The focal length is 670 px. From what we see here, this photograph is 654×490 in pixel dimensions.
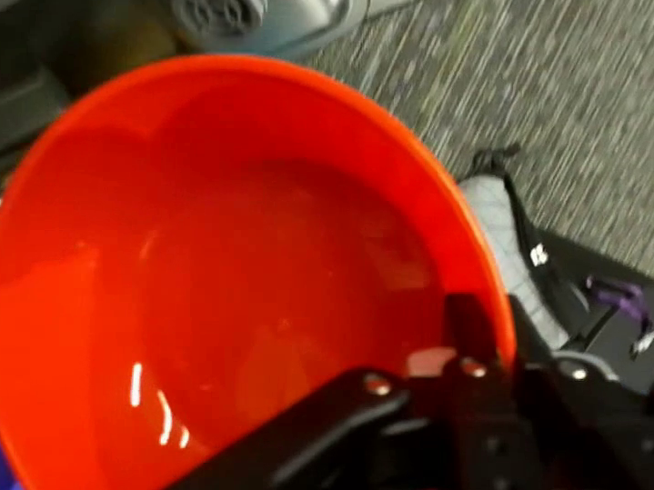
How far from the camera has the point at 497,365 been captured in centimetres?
12.7

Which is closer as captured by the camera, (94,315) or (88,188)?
(88,188)

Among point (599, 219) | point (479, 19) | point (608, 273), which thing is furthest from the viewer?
point (599, 219)

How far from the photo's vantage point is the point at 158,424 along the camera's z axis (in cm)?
20.7

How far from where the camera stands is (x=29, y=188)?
17.1 centimetres

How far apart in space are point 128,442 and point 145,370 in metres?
0.022

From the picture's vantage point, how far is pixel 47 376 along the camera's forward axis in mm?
188

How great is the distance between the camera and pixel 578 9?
1.779m

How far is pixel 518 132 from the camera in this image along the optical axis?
1.822 m

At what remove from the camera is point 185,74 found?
15.4cm

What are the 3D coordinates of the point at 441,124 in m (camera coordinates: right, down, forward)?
(0.279, -0.294, 1.618)

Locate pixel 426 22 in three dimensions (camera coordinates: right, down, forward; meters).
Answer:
(0.218, -0.487, 1.464)

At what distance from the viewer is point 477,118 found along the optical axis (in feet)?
5.560

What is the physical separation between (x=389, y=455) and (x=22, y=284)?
0.115 metres

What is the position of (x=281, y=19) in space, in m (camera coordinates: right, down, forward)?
(-0.026, -0.130, 0.391)

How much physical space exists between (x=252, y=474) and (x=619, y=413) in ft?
0.191

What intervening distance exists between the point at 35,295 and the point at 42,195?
2.9 centimetres

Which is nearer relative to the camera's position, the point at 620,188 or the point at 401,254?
the point at 401,254

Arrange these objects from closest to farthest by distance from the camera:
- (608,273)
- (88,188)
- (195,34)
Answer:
(88,188)
(195,34)
(608,273)

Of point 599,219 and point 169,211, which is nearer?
point 169,211

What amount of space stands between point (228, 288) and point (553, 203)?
201.5cm

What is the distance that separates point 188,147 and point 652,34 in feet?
7.296

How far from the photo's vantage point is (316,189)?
18.6 centimetres
